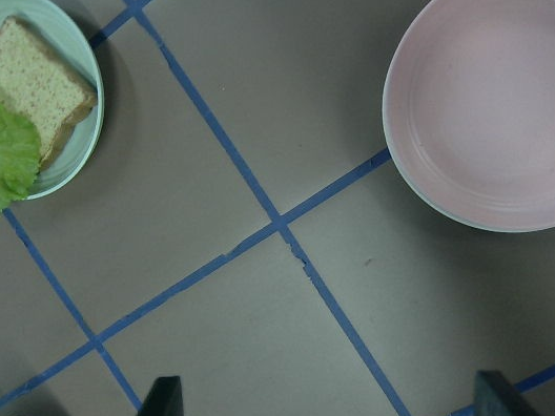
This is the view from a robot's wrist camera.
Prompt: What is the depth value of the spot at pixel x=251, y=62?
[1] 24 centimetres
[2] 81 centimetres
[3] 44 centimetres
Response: [3]

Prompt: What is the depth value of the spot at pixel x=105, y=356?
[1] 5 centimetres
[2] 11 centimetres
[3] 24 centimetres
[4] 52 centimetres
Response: [4]

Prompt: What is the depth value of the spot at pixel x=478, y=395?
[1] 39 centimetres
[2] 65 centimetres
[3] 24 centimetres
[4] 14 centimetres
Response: [4]

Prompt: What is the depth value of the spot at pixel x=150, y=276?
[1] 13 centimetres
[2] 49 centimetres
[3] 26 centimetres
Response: [2]

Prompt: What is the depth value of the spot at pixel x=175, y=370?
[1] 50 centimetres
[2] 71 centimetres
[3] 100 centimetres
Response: [1]

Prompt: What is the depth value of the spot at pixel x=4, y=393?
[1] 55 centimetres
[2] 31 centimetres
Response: [1]

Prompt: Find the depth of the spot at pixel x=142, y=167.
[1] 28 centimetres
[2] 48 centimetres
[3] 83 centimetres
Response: [2]

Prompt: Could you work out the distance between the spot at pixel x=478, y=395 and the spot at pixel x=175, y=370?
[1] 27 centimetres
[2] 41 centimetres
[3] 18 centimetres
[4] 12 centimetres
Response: [2]

